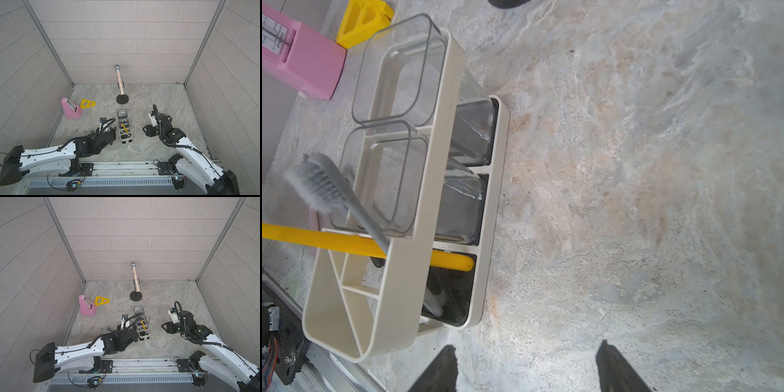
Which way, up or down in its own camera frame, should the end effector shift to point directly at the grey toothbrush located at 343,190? Up
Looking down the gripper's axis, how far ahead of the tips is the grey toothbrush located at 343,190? ~2.2 inches
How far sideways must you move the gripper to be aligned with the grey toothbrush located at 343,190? Left 3.8 inches
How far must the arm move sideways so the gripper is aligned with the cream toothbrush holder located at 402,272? Left 3.2 inches
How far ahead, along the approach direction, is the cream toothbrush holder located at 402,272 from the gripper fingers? ~2.4 inches
